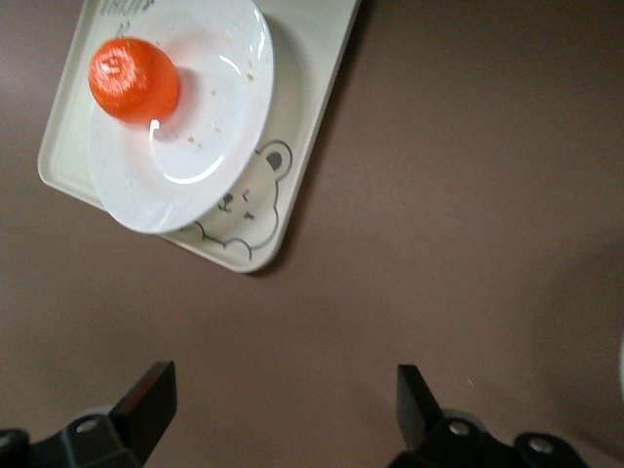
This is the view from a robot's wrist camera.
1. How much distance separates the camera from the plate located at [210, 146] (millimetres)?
I'd say 337mm.
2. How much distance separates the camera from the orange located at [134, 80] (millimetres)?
I'd say 321mm.
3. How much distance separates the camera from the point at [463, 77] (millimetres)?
I'd say 250mm.
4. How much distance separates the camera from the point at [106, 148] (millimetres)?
I'd say 376mm.
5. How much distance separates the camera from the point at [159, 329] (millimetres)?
I'd say 355mm.
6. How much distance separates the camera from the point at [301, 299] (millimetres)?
I'd say 288mm.
